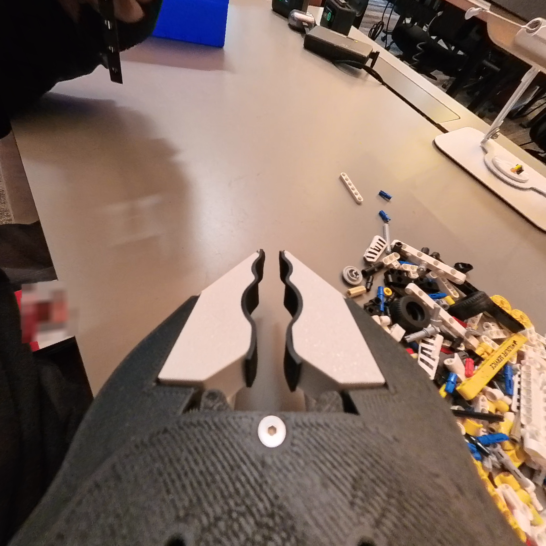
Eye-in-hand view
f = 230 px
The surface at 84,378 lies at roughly 18.1 centimetres from the camera.
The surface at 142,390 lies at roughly 6.1 centimetres from the camera.
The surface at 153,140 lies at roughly 23.9 centimetres from the camera.
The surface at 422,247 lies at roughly 25.1 centimetres from the camera.
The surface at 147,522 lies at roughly 3.8 centimetres from the camera.
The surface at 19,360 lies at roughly 14.9 centimetres from the camera.
